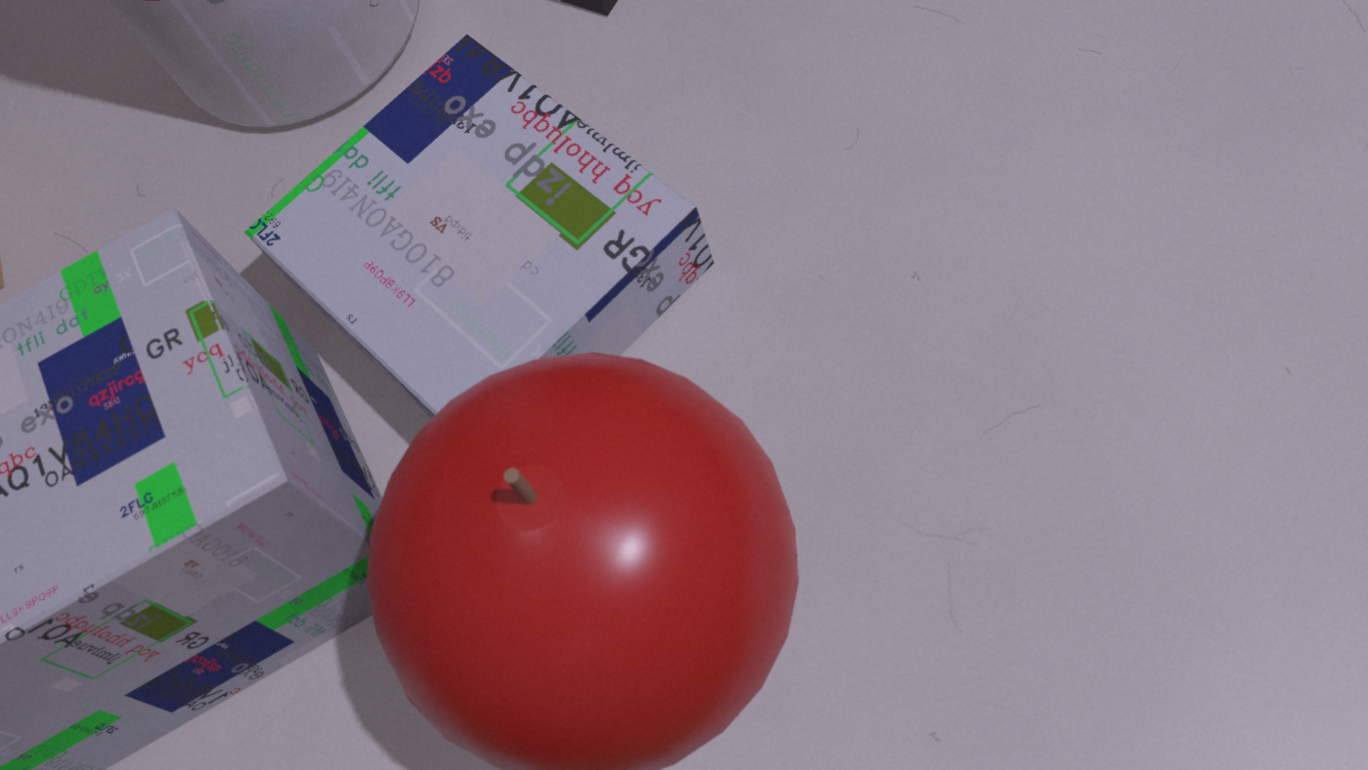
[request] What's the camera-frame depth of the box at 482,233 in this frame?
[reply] I'd estimate 29.5 centimetres.
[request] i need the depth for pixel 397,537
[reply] Its depth is about 22.2 centimetres.
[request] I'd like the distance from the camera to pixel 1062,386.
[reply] Somewhere near 28.3 centimetres.
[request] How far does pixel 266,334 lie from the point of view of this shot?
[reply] About 27.8 centimetres from the camera.
